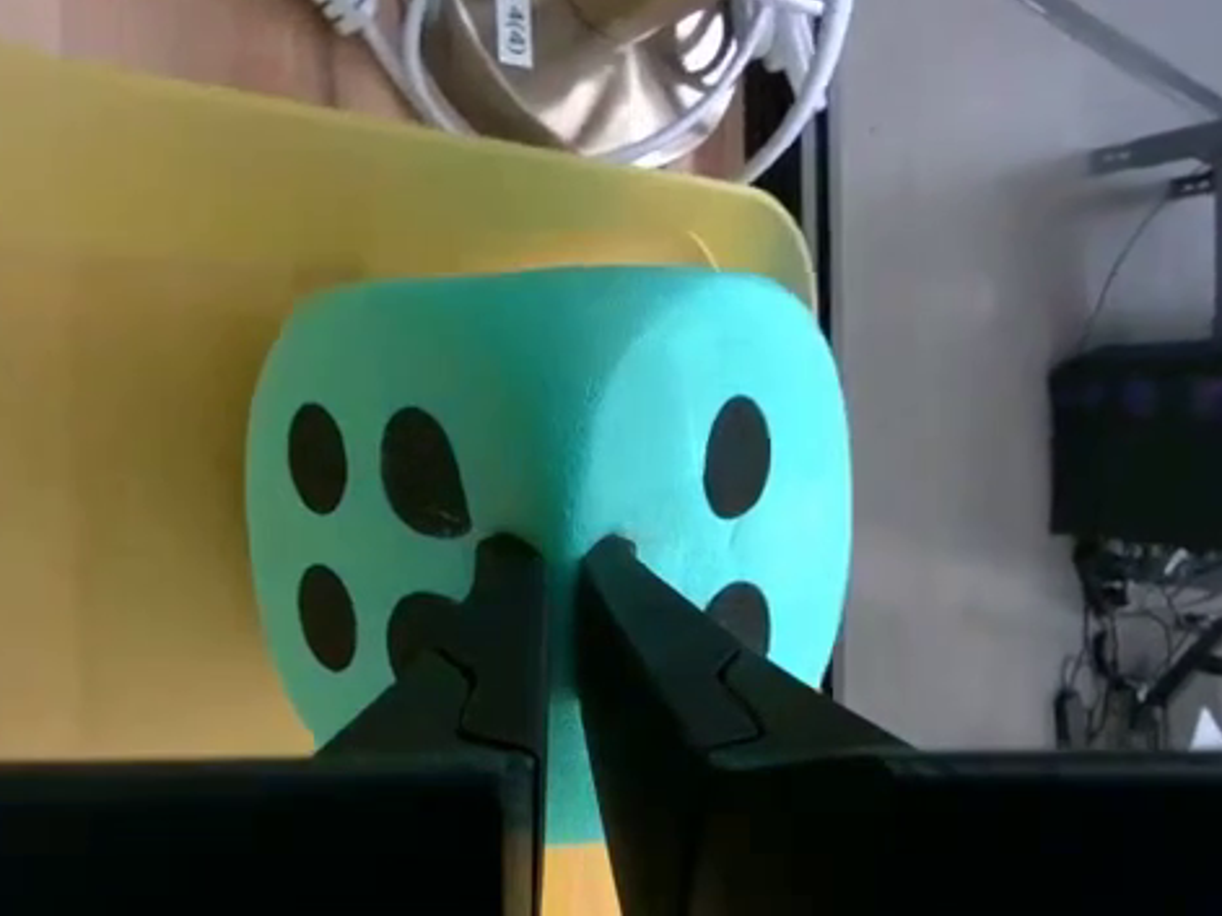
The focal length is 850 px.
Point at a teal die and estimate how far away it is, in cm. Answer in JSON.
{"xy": [561, 408], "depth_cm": 9.8}
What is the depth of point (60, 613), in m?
0.15
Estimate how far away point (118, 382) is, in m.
0.16
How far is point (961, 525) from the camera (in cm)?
200.6
